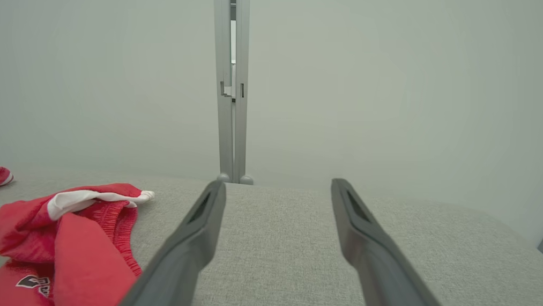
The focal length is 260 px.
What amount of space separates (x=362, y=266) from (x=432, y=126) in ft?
2.371

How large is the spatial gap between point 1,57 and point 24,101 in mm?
128

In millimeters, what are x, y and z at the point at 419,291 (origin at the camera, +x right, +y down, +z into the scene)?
(35, 33, 61)

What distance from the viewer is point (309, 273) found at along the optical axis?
275mm

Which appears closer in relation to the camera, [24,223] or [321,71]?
[24,223]

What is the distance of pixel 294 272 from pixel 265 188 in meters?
0.196

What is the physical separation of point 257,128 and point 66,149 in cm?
60.5

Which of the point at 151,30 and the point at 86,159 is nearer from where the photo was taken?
the point at 151,30

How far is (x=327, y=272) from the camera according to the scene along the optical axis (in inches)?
10.90

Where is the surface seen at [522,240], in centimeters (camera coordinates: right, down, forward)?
(37.6, 13.0, 38.0)

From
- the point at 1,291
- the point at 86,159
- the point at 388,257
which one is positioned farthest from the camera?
the point at 86,159

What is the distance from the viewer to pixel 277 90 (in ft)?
2.242

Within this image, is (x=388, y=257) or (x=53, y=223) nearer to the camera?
(x=388, y=257)

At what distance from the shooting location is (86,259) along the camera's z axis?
19.8cm

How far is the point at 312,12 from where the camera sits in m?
0.615

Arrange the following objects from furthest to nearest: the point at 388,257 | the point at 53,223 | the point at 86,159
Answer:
the point at 86,159 > the point at 53,223 > the point at 388,257

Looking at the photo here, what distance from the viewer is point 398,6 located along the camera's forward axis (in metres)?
0.595

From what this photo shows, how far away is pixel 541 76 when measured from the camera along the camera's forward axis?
0.616 m

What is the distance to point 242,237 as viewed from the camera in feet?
1.051

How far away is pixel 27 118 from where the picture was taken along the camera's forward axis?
2.539 ft

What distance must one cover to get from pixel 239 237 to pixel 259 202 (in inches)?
3.66

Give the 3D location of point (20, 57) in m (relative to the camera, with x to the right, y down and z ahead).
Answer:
(-0.692, -0.264, 0.708)

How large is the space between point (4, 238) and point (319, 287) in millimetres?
284
